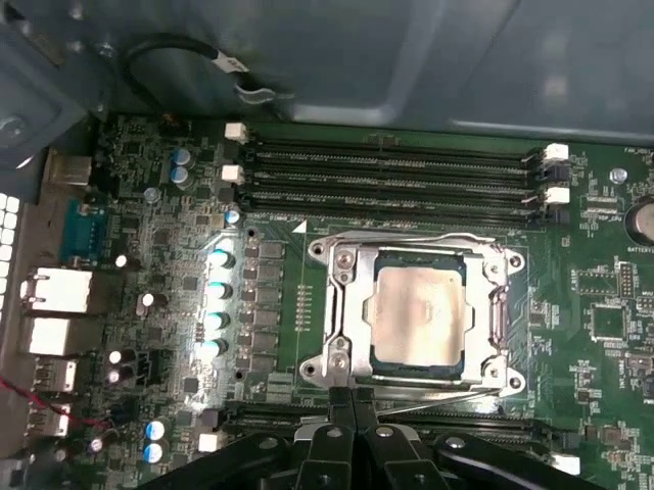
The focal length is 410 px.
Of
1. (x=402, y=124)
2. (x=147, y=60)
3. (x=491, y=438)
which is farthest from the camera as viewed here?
(x=402, y=124)

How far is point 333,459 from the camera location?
95 millimetres

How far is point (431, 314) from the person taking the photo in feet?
0.593

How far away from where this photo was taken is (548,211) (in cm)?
18.3

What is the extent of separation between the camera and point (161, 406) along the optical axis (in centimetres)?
18.1

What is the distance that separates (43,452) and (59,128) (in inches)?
5.23

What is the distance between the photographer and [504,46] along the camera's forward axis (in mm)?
139

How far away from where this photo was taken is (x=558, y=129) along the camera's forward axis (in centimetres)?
19.4

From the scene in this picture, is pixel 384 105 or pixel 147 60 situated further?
pixel 384 105

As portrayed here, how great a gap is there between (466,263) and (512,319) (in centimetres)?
3.5

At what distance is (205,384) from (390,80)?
0.509ft

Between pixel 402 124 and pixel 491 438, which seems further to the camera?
pixel 402 124

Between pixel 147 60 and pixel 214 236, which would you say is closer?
pixel 147 60

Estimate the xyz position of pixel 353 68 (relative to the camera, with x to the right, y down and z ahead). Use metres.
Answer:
(0.011, -0.073, 0.163)

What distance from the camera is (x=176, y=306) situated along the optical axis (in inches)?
7.39

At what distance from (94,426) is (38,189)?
0.339 feet

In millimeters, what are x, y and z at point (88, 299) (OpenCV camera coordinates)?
(-94, 20, 160)

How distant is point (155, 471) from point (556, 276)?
0.670 feet

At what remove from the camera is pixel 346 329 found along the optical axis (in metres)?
0.182

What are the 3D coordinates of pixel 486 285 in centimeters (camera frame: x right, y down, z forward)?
(7.4, 1.6, 18.4)

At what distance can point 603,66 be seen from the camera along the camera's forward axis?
14.6 cm

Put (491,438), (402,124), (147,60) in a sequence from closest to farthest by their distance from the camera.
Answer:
(147,60) < (491,438) < (402,124)

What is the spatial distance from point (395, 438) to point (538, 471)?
3.5 centimetres
